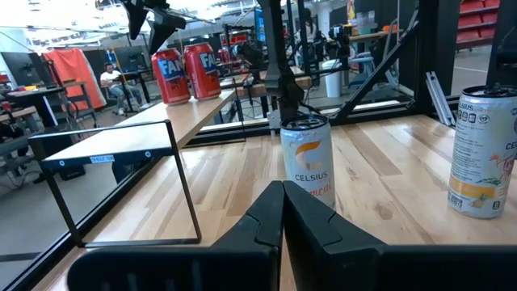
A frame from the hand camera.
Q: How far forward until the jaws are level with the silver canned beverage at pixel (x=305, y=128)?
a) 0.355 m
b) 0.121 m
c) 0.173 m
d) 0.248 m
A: c) 0.173 m
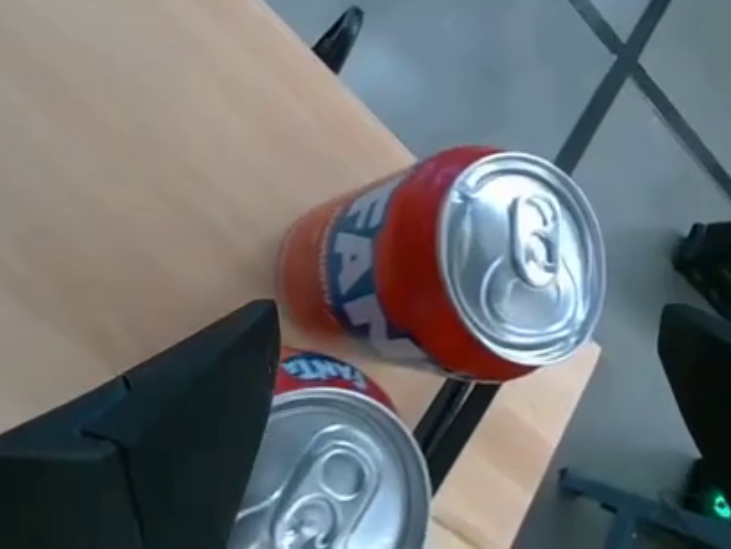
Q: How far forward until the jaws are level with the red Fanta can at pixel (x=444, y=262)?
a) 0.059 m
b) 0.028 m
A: b) 0.028 m
